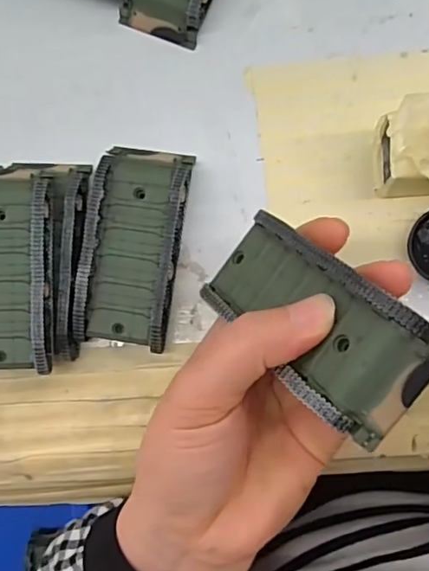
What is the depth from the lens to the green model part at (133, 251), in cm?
27.1
